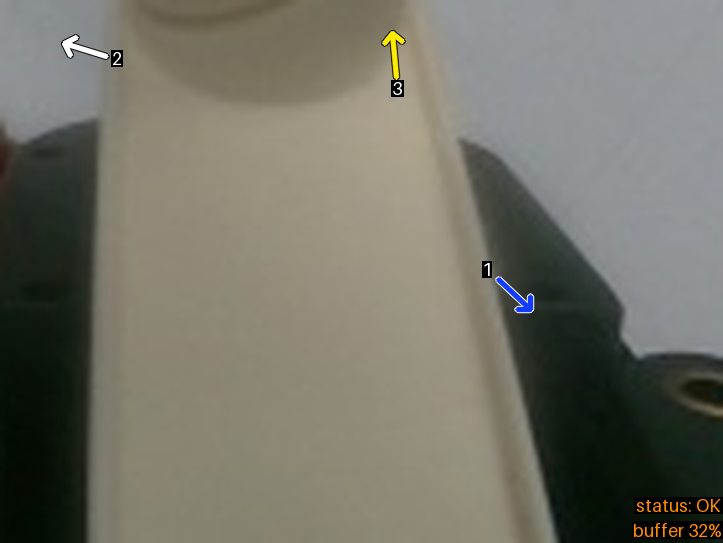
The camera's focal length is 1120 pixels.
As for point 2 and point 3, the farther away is point 2.
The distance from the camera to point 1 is 87 millimetres.
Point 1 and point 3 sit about 27 millimetres from each other.
